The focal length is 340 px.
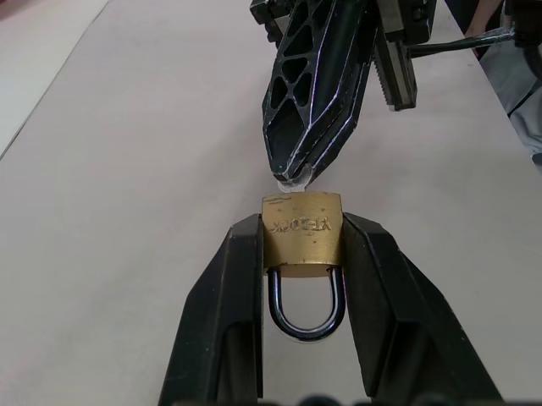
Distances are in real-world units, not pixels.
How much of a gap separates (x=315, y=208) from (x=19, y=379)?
0.541ft

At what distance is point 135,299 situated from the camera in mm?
176

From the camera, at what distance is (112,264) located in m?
0.187

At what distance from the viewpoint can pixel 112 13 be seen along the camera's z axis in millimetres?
357

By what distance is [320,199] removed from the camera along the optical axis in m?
0.090

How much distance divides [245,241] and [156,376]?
113 millimetres

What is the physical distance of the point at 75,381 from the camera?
0.153 meters

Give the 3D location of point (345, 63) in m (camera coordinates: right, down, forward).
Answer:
(0.022, -0.042, 0.100)

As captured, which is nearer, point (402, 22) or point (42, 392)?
point (402, 22)

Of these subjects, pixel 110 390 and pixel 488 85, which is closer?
pixel 110 390

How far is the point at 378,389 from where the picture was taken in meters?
0.069

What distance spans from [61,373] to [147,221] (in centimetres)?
8.9

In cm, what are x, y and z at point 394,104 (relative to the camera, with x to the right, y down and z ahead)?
(5.5, -4.5, 14.8)

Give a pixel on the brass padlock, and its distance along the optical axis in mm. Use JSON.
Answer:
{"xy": [302, 233], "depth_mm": 86}

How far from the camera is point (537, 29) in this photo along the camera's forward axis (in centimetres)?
15.6

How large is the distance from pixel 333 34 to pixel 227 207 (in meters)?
0.132

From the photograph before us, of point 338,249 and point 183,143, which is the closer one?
point 338,249

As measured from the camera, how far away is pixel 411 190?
216 millimetres
